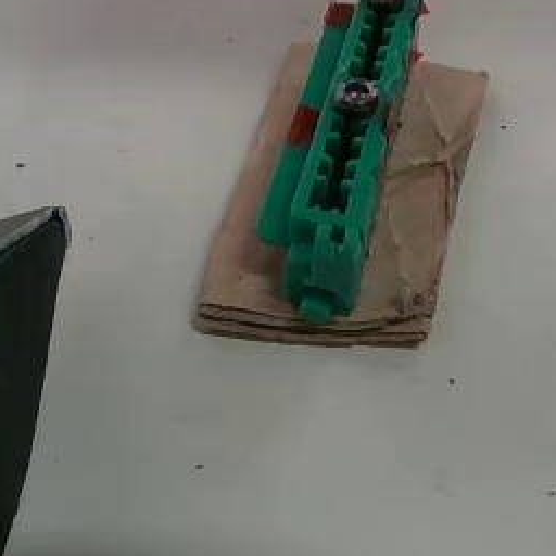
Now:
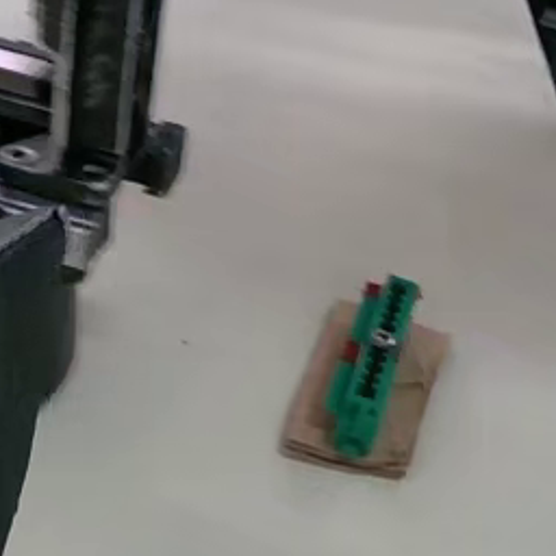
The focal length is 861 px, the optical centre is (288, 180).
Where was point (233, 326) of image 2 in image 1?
[97, 126]
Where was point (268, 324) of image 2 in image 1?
[158, 110]
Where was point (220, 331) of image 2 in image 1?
[75, 138]
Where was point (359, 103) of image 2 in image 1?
out of view
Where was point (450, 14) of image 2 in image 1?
out of view
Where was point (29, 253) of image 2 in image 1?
on the gripper
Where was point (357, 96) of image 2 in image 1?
out of view
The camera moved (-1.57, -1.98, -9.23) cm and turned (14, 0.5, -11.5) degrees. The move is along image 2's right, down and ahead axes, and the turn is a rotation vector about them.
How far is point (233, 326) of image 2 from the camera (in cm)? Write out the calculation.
Same point in image 1: (97, 126)
Lens distortion: small
Without the rotation = (97, 126) rotated by (-14, -0.5, 11.5) degrees = (81, 298)
Parallax in x = 81 - 233 = -152 px
Pixels from centre = 81 - 288 = -207 px
Depth = (focal length * move right - pixels from centre * move ahead) / parallax = (861 * (-1.57) - (-207) * (-9.23)) / (-152) = (-1351.77 - 1910.61) / (-152) = -3262.38 / (-152) = 21.5 cm
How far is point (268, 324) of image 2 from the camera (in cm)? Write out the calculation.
Same point in image 1: (158, 110)
Lens distortion: small
Without the rotation = (158, 110) rotated by (-14, -0.5, 11.5) degrees = (145, 295)
Parallax in x = 145 - 268 = -123 px
Pixels from centre = 145 - 288 = -143 px
Depth = (focal length * move right - pixels from centre * move ahead) / parallax = (861 * (-1.57) - (-143) * (-9.23)) / (-123) = (-1351.77 - 1319.89) / (-123) = -2671.66 / (-123) = 21.7 cm
